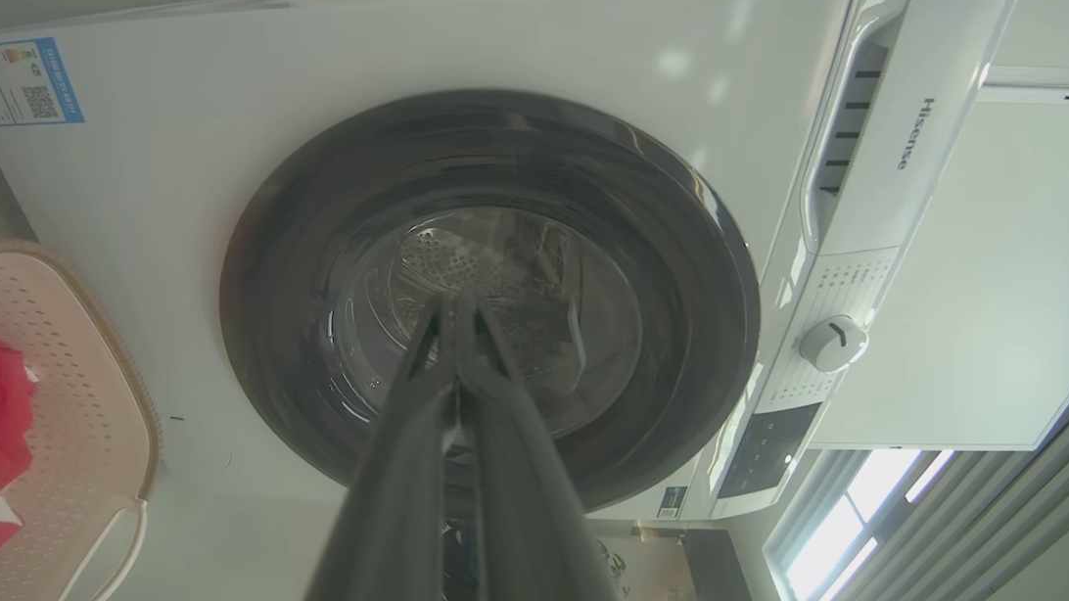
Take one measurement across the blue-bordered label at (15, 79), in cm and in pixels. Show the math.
True size ≈ 6.9 cm
Endpoints: (12, 41), (20, 124)
Size in pixels = √((20 − 12)² + (124 − 41)²) = 83 px
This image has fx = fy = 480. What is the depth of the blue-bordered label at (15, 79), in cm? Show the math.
Distance = focal length × true size / size in pixels = 480 × 6.9 / 83 = 39.9 cm
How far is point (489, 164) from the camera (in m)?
0.357
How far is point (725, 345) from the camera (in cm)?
38.9
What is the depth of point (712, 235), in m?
0.349
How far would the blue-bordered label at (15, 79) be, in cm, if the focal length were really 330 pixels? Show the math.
Distance = focal length × true size / size in pixels = 330 × 6.9 / 83 = 27.4 cm
